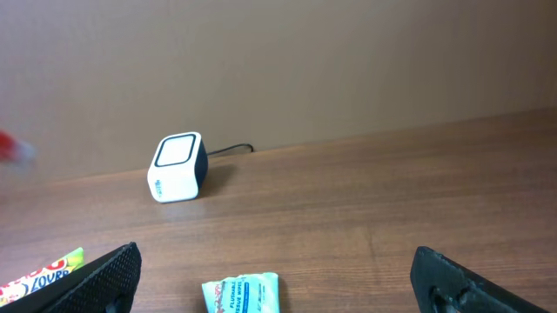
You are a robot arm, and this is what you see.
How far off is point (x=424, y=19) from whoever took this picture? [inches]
19.8 in from the camera.
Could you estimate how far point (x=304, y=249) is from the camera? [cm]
Looks like 34.6 cm.
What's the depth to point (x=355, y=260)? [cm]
31.6 cm.
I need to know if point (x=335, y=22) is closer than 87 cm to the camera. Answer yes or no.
yes
